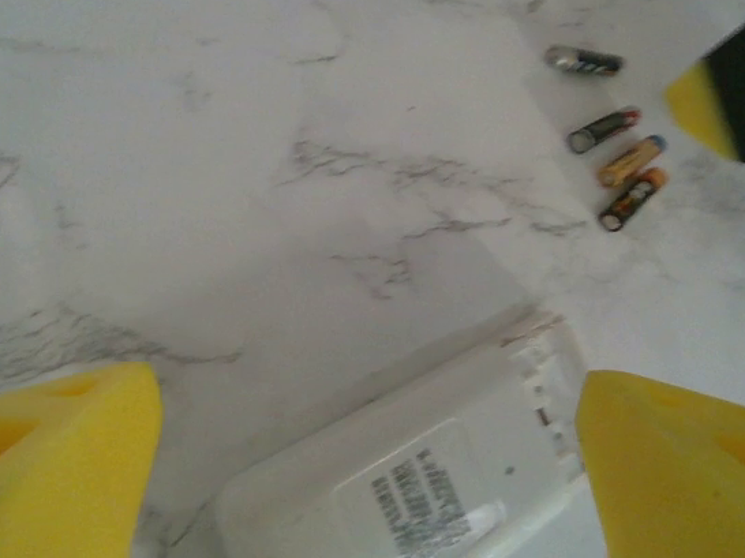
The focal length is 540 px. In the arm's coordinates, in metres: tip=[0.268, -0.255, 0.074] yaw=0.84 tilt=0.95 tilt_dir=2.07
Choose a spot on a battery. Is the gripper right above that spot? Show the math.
Battery: pixel (617, 122)
Going straight down, the gripper lands at: (275, 403)
Offset right in the image ≈ 0.141 m
Offset up in the image ≈ 0.121 m
Image right, in the arm's axes = (cos(yaw), sin(yaw)) = (cos(0.84), sin(0.84)) = (0.667, 0.745)
Image up, in the arm's axes = (-sin(yaw), cos(yaw)) = (-0.745, 0.667)
Move = offset right × image right + offset up × image up = 0.141 × (0.667, 0.745) + 0.121 × (-0.745, 0.667) = (0.004, 0.186) m
Target = tip + move = (0.268, -0.255) + (0.004, 0.186) = (0.272, -0.069) m
Distance to move = √(0.004² + 0.186²) = 0.186 m
Lined up (within 0.02 m)? 0.186 ≥ 0.02, so no
